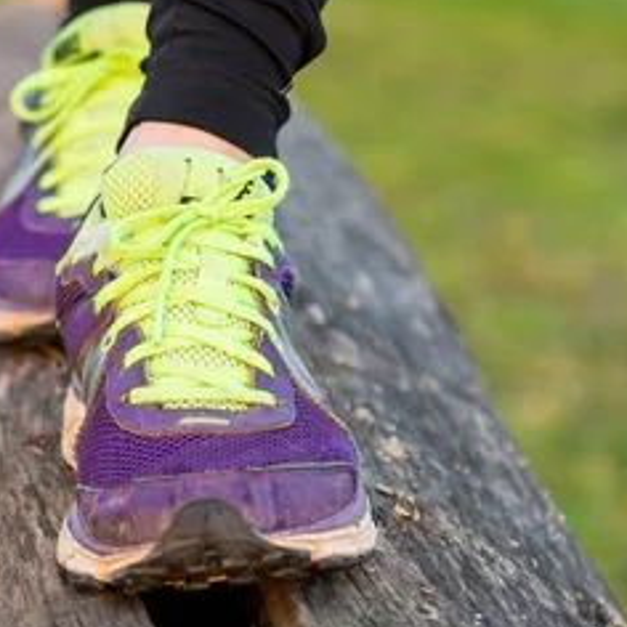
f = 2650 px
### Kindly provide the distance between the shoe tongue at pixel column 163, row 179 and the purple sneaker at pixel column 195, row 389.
~8.6 cm

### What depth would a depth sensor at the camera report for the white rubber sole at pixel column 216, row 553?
~83.8 cm

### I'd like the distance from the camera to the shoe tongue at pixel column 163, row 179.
~93.0 cm

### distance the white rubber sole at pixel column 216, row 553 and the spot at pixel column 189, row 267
~12.2 cm

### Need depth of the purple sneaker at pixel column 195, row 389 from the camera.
~88.6 cm

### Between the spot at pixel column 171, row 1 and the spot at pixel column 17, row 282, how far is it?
~17.6 cm

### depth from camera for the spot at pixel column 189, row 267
~91.7 cm

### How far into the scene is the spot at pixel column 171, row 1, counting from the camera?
~94.1 cm

